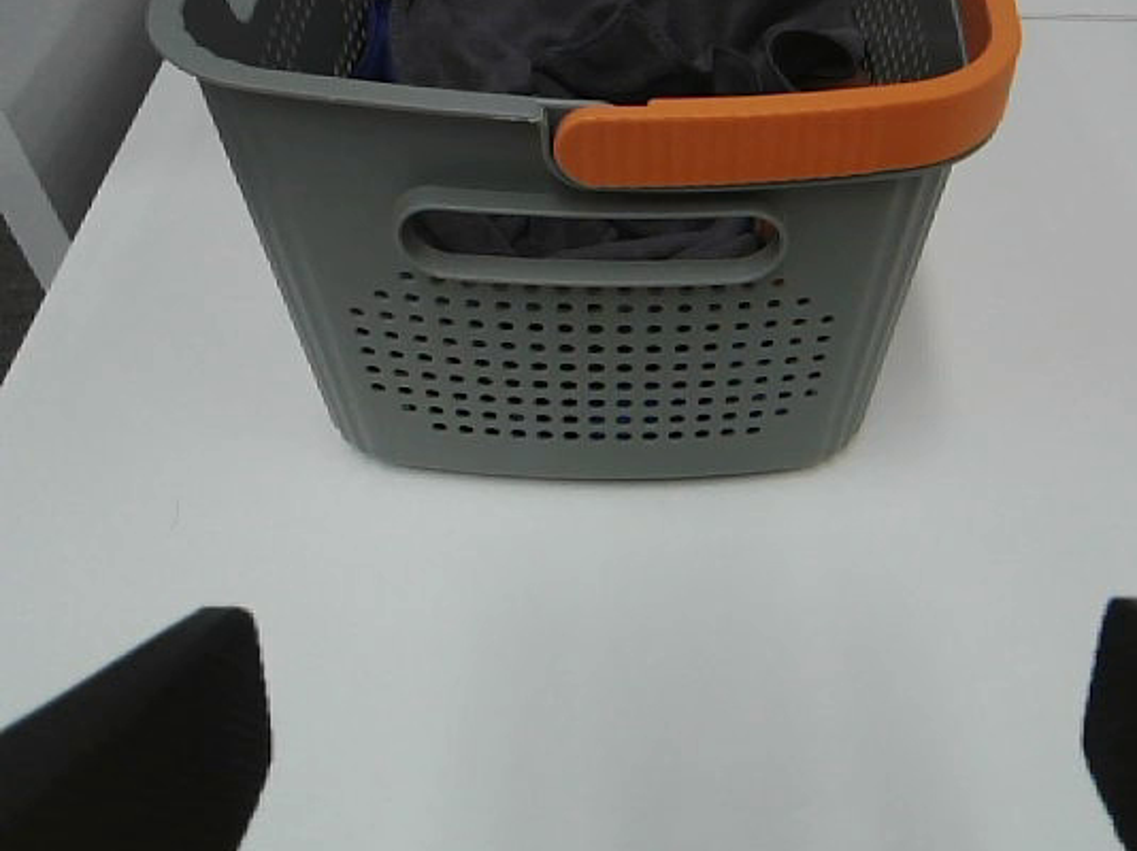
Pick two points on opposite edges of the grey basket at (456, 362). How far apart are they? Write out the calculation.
True span ≈ 24.7 cm
Opposite edges: (221, 131), (870, 394)
Apparent span = sqrt((870 - 221)^2 + (394 - 131)^2) = 700 px
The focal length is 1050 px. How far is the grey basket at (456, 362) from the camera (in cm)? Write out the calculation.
Depth = focal length * true span / apparent span = 1050 * 24.7 / 700 = 37.0 cm
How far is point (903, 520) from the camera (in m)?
0.43
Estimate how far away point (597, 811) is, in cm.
35.1
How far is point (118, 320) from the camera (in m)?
0.49
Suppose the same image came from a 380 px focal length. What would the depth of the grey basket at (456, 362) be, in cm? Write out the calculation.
Depth = focal length * true span / apparent span = 380 * 24.7 / 700 = 13.4 cm
